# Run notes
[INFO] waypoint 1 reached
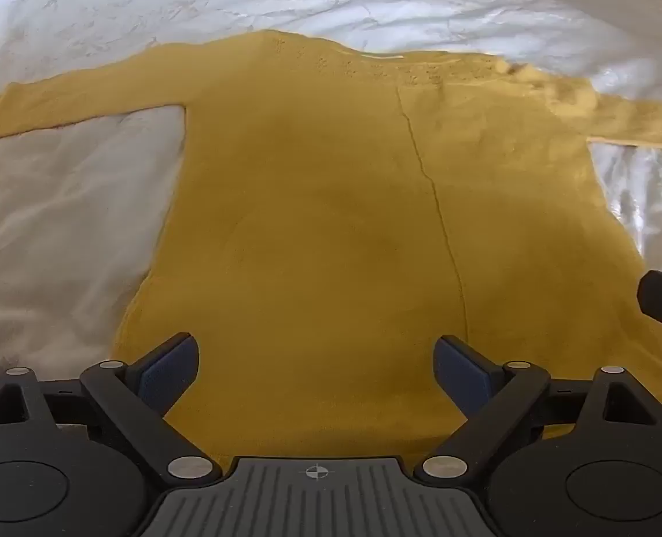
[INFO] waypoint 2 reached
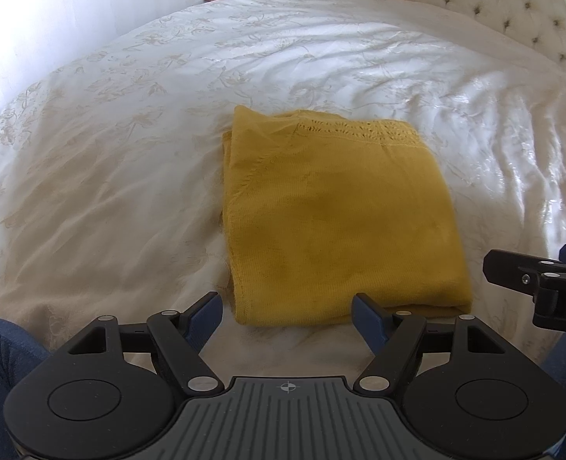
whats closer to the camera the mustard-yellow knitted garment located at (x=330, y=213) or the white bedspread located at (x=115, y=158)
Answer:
The mustard-yellow knitted garment
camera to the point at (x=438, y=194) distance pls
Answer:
254 mm
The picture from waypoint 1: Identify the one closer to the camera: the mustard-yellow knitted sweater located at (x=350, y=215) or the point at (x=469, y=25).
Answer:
The mustard-yellow knitted sweater located at (x=350, y=215)
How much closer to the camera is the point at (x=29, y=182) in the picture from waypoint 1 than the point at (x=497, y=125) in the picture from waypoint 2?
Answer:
80 mm
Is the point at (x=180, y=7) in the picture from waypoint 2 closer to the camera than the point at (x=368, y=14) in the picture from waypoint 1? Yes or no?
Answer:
No
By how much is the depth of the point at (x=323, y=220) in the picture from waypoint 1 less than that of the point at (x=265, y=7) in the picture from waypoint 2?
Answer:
430 mm
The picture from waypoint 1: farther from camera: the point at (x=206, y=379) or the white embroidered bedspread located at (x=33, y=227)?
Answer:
The white embroidered bedspread located at (x=33, y=227)
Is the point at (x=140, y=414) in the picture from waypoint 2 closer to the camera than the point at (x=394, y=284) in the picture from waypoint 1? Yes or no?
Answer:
Yes
